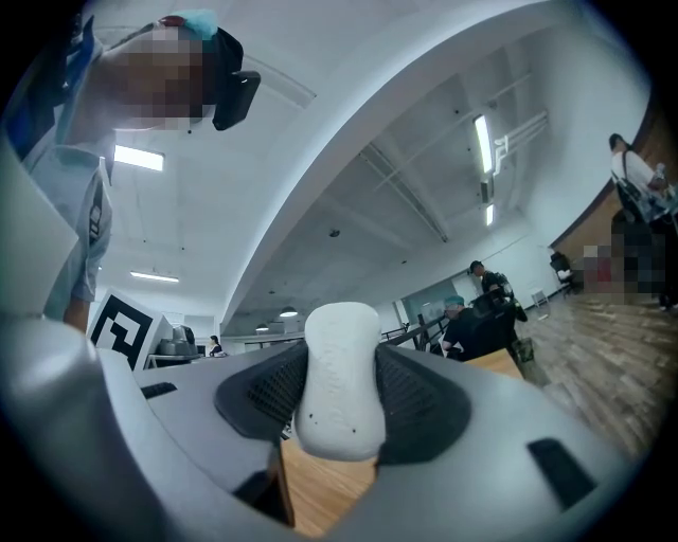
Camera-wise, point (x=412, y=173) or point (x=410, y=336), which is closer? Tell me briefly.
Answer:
Closer: point (x=410, y=336)
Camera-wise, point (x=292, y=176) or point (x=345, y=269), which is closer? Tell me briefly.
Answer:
Closer: point (x=292, y=176)
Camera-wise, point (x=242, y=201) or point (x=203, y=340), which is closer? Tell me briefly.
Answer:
Closer: point (x=242, y=201)
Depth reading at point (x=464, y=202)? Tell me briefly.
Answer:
11.6 ft or so.
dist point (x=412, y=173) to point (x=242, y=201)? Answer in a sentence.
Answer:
The distance is about 10.4 ft.
